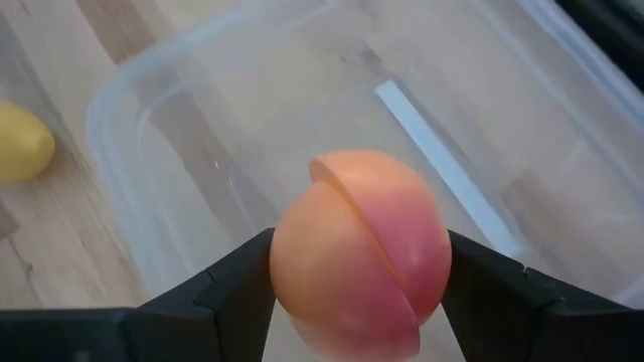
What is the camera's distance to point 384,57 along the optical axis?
0.195 m

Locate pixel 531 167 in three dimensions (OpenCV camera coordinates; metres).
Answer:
(0.112, -0.008, 0.174)

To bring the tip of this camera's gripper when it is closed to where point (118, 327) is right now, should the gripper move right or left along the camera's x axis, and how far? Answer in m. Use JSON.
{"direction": "left", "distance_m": 0.034}

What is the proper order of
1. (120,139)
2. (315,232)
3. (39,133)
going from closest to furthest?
(315,232) < (39,133) < (120,139)

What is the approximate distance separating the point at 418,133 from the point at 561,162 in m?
0.078

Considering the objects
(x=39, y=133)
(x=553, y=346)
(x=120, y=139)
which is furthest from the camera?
(x=120, y=139)

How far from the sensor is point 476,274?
0.079 m

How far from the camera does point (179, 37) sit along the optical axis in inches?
8.10

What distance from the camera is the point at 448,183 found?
175 mm

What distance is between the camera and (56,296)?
17.2cm

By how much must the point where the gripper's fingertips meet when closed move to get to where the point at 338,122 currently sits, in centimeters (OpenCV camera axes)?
(-0.2, -5.3, 7.7)

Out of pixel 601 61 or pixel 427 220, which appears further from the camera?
pixel 601 61

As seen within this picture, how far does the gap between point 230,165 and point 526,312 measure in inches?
6.13

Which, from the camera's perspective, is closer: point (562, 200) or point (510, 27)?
point (562, 200)

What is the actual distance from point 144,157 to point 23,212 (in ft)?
0.242

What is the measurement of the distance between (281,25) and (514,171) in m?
0.161

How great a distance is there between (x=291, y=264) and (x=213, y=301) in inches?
0.87

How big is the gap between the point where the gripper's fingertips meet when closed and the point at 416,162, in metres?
0.085

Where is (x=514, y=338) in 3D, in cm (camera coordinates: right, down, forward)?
(3.9, 3.2, 6.6)

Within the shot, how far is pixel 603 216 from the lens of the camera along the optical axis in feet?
0.545

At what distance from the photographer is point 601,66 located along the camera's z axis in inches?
7.27

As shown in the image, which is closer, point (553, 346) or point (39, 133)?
point (553, 346)

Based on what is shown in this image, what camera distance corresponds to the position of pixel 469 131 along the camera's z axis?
181mm

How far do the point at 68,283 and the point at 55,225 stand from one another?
33mm

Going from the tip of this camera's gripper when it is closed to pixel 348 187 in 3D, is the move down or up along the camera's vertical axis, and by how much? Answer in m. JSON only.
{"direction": "up", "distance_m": 0.017}

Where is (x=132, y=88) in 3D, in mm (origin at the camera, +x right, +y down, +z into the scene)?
(-117, -58, 199)

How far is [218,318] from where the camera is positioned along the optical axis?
0.062 m
